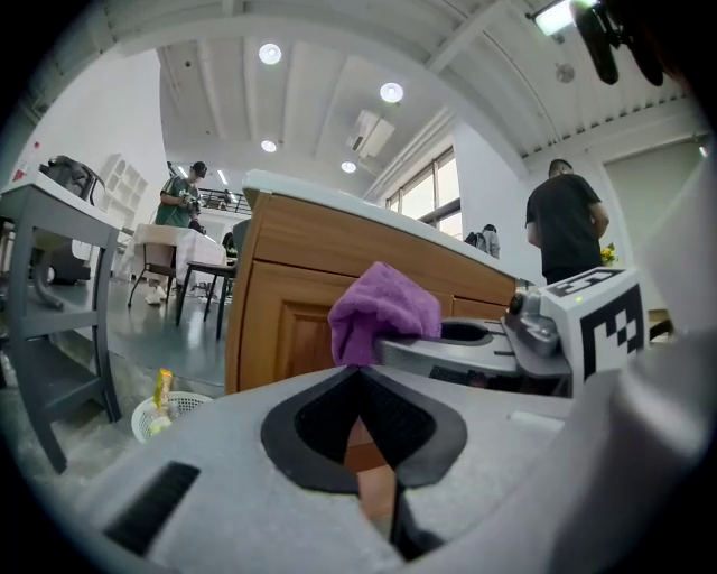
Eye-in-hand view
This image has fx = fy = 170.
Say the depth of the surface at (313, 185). 0.17 meters
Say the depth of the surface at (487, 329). 0.12 meters
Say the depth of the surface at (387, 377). 0.09 meters
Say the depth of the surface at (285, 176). 0.16 meters
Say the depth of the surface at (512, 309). 0.11 meters
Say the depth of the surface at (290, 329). 0.16 meters
